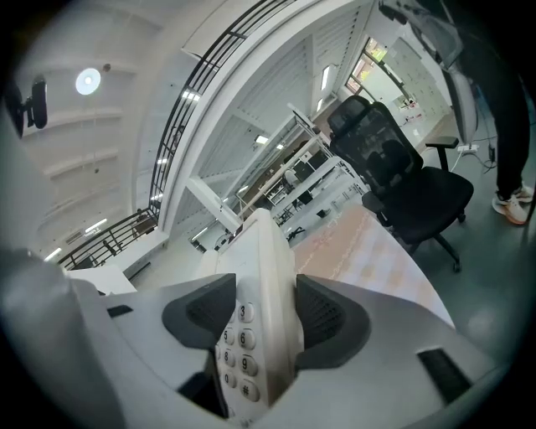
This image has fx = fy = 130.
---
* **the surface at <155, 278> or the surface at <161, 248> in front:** The surface at <155, 278>
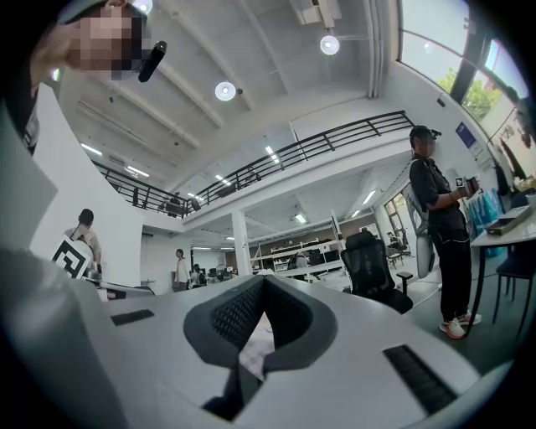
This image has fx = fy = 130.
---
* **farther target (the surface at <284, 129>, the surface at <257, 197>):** The surface at <284, 129>
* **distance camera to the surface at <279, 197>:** 282cm
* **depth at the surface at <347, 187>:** 336cm
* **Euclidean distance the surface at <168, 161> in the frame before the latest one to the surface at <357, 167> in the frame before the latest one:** 367cm
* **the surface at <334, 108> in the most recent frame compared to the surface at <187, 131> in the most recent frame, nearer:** The surface at <334, 108> in the most recent frame
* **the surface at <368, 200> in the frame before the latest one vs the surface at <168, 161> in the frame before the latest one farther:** The surface at <168, 161> in the frame before the latest one
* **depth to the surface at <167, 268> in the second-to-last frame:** 373cm
